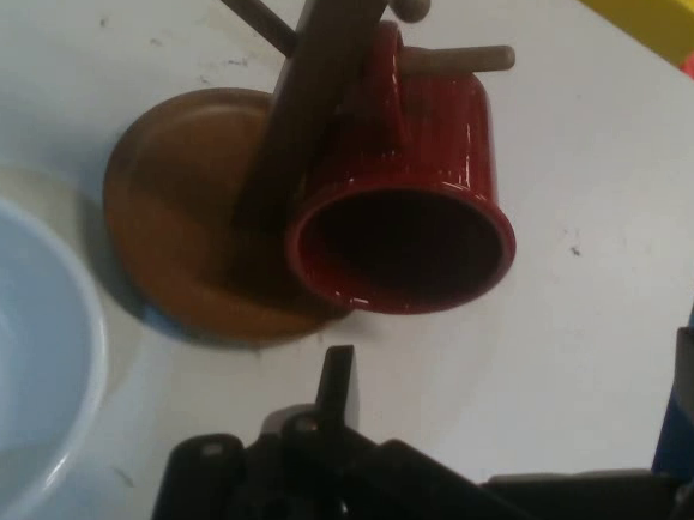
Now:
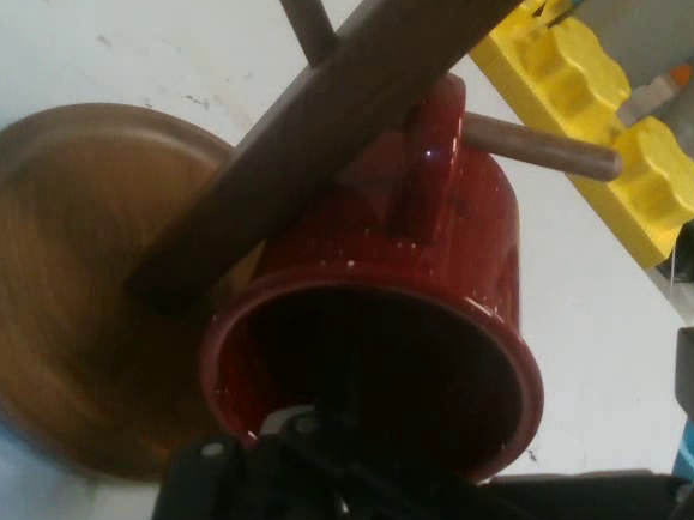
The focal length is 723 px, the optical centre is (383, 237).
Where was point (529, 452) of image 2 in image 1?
[571, 249]
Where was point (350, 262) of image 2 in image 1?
[351, 180]
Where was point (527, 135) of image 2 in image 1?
[445, 54]
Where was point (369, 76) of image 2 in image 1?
[323, 57]
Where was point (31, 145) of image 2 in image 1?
[138, 148]
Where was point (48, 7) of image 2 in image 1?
[108, 34]
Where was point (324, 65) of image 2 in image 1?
[294, 57]
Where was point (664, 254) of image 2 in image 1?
out of view
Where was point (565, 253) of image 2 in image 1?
[584, 73]
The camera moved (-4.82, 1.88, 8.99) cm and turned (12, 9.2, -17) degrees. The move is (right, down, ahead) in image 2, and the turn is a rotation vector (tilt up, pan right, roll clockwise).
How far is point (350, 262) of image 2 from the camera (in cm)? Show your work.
In image 1: (351, 180)
Lens distortion: small
Without the rotation = (351, 180) rotated by (-12, -9.2, 17) degrees = (230, 306)
Parallax in x = 230 - 350 = -120 px
Pixels from centre = 230 - 383 = -153 px
Depth = (focal length · move right - pixels from centre · move ahead) / parallax = (723 · (-4.82) - (-153) · 8.99) / (-120) = (-3484.86 - (-1375.47)) / (-120) = -2109.39 / (-120) = 17.6 cm
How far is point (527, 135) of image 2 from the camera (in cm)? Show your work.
In image 1: (445, 54)
Lens distortion: small
Without the rotation = (445, 54) rotated by (-12, -9.2, 17) degrees = (357, 216)
Parallax in x = 357 - 527 = -170 px
Pixels from centre = 357 - 383 = -26 px
Depth = (focal length · move right - pixels from centre · move ahead) / parallax = (723 · (-4.82) - (-26) · 8.99) / (-170) = (-3484.86 - (-233.74)) / (-170) = -3251.12 / (-170) = 19.1 cm
